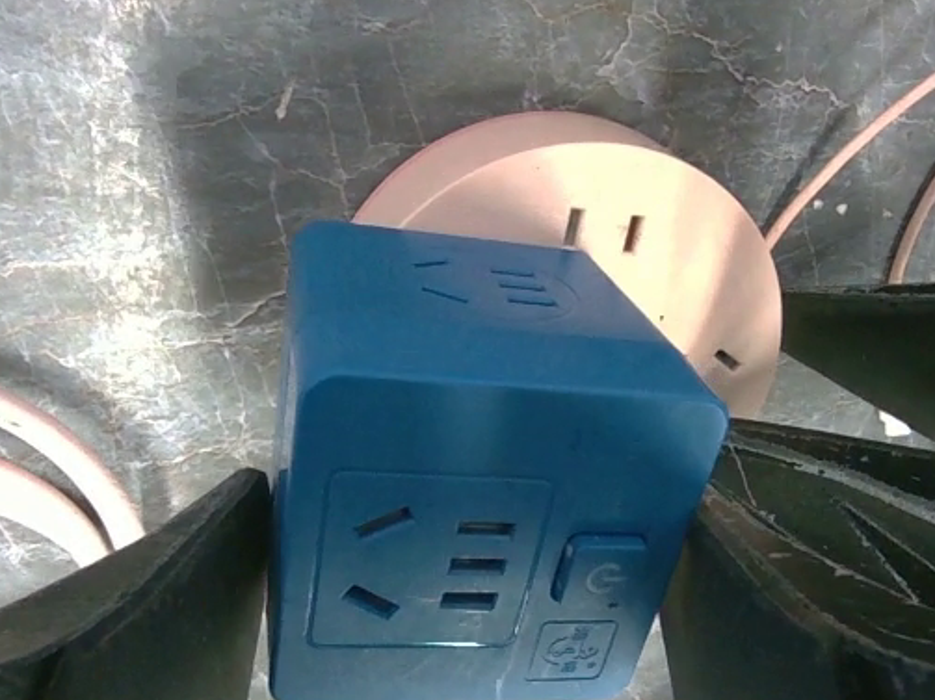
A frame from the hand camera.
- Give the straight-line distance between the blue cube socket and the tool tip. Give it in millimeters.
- 50 mm.
